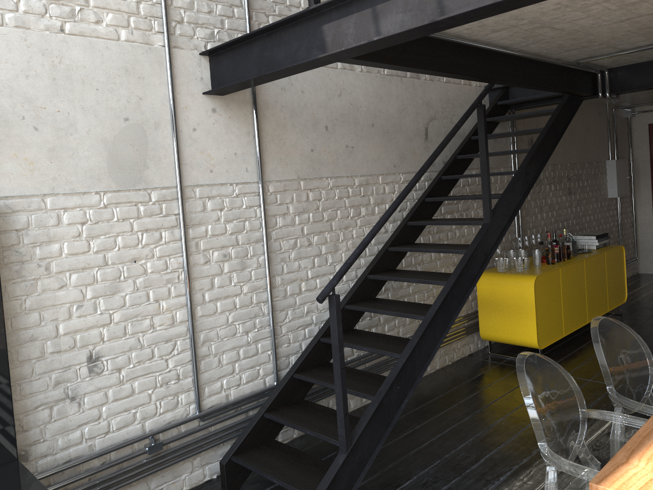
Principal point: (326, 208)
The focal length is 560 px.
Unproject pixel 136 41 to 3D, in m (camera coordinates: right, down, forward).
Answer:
(-1.02, -0.90, 3.05)

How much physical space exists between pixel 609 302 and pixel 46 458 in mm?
5432

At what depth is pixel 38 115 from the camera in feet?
8.83

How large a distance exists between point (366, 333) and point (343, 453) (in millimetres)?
983

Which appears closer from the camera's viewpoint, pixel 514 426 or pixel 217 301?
pixel 217 301

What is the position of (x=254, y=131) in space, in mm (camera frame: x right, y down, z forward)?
(-452, -486, 3556)

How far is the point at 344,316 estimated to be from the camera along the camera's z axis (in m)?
3.79

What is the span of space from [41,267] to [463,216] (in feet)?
12.1

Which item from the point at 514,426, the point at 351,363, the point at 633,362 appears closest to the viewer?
the point at 633,362

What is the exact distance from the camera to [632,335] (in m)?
2.70

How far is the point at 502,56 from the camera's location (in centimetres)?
372

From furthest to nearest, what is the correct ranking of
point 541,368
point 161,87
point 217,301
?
point 217,301, point 161,87, point 541,368

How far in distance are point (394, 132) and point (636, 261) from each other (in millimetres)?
5719

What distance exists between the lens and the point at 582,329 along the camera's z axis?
5.79 metres

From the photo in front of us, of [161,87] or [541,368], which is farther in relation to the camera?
[161,87]

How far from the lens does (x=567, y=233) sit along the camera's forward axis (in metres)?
5.60

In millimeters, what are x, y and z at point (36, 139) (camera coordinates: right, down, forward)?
(-1381, -327, 2683)

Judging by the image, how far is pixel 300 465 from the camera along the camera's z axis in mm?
2985

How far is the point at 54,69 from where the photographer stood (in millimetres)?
2748

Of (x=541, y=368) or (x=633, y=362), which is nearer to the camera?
(x=541, y=368)

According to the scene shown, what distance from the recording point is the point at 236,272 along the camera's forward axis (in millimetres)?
3465

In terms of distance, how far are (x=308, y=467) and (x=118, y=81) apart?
7.41 feet

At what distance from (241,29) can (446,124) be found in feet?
7.40
